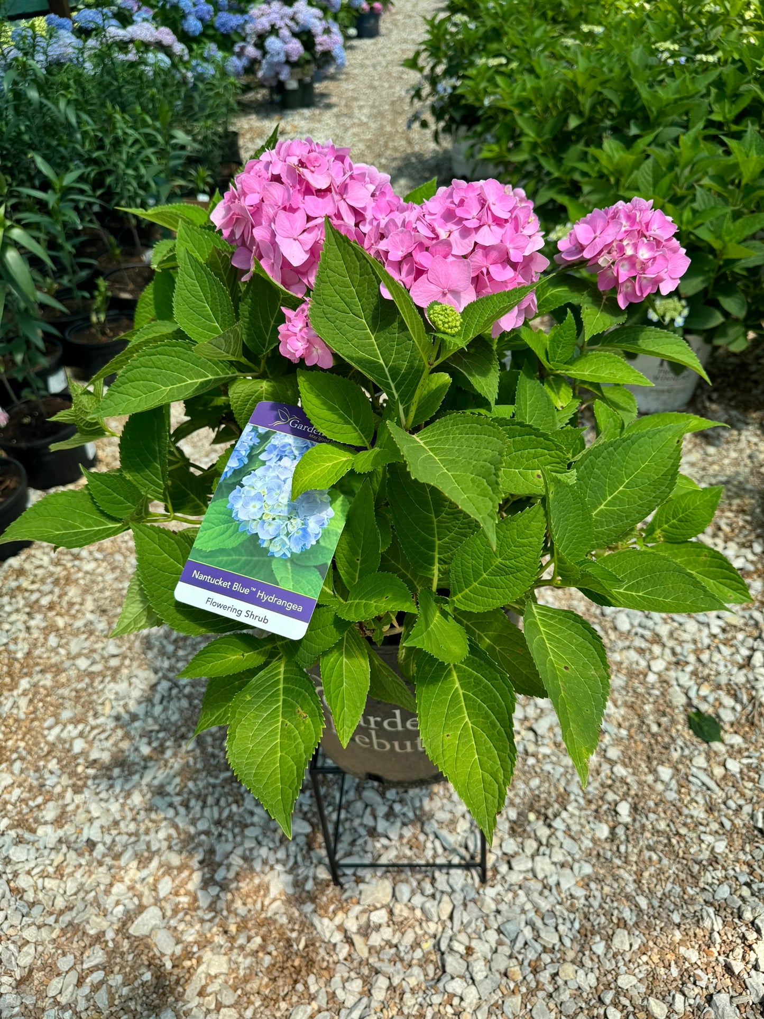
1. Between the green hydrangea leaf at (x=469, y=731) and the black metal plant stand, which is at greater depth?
The black metal plant stand is farther.
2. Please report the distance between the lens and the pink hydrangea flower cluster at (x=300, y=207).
26.6 inches.
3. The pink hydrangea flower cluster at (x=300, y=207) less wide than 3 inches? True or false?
False.
